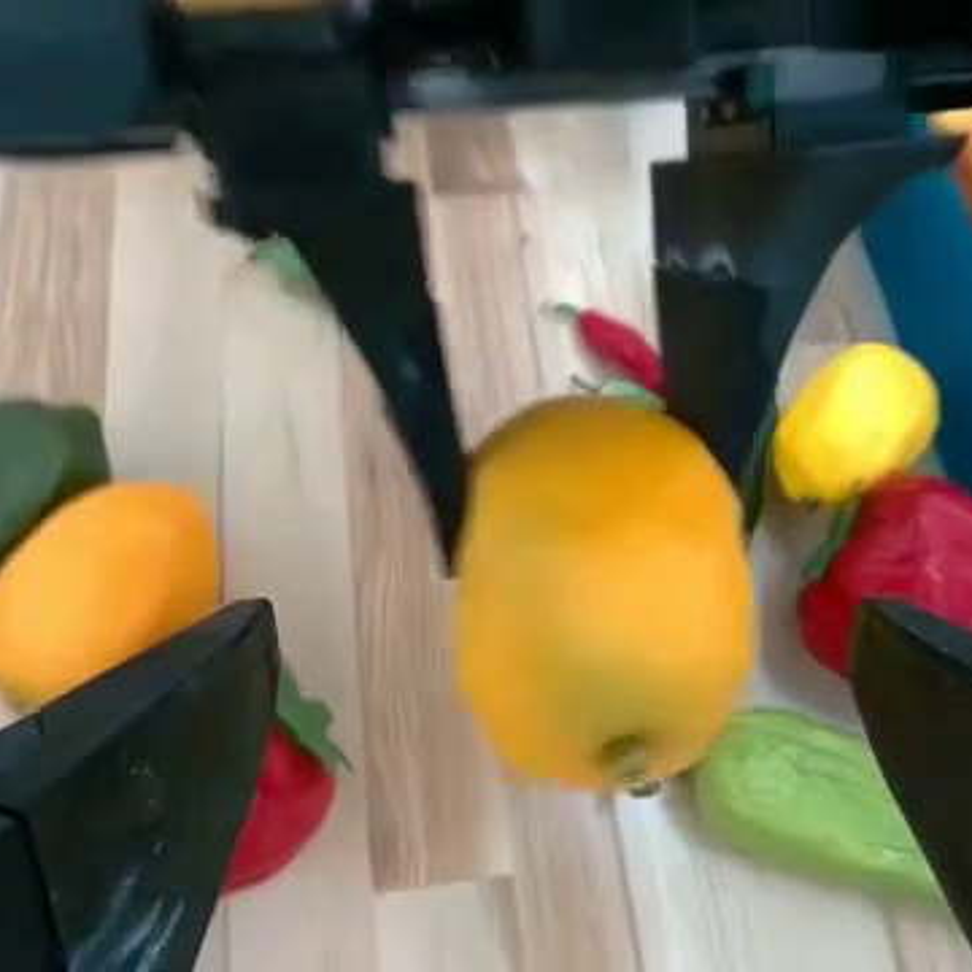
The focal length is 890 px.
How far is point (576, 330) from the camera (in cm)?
34.7
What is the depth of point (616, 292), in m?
0.355
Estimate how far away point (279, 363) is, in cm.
33.8
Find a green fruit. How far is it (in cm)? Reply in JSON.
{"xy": [14, 457], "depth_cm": 27.3}
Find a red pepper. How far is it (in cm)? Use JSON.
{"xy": [919, 549], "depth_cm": 25.4}
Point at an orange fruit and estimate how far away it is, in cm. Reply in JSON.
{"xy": [608, 646], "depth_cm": 13.3}
